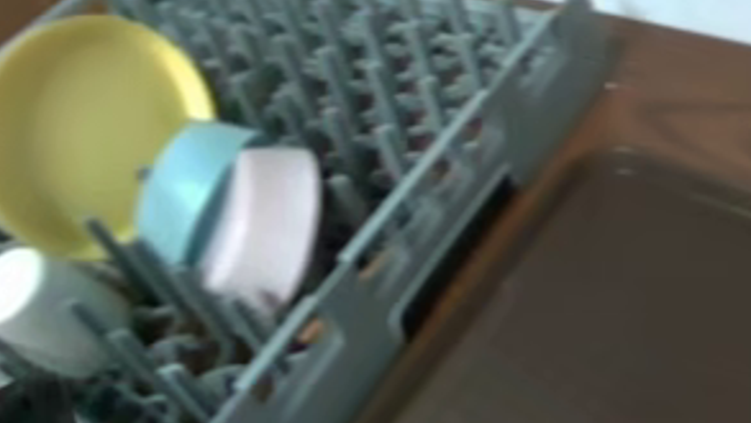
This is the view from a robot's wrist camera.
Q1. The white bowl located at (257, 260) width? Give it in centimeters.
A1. 6.1 centimeters.

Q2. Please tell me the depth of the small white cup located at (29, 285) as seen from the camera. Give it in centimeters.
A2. 54.1 centimeters.

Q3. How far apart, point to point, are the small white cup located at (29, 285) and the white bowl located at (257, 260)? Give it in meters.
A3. 0.155 meters.

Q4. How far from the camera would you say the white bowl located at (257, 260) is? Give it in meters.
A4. 0.529 meters.

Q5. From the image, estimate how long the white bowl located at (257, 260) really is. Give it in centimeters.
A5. 10.4 centimeters.

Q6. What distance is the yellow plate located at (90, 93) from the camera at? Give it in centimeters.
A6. 63.3 centimeters.

